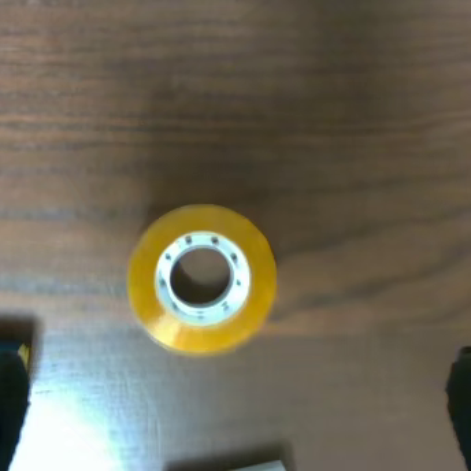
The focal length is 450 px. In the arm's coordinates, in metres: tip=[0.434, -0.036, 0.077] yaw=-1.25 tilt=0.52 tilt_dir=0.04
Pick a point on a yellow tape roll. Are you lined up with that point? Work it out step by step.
Yellow tape roll: at (206, 327)
Going straight down, the gripper lands at: (201, 330)
Error right in the picture ≈ 0.001 m
Error up in the picture ≈ 0.001 m
Picture right, in the arm's axes = (cos(yaw), sin(yaw)) = (cos(-1.25), sin(-1.25)) = (0.315, -0.949)
Picture up, in the arm's axes = (-sin(yaw), cos(yaw)) = (0.949, 0.315)
Move = error right × picture right + error up × picture up = 0.001 × (0.315, -0.949) + 0.001 × (0.949, 0.315) = (0.001, -0.001) m
New position = tip + move = (0.434, -0.036) + (0.001, -0.001) = (0.435, -0.037) m
Distance to move = √(0.001² + (-0.001)²) = 0.001 m
Lined up (within 0.02 m)? 0.001 < 0.02, so yes
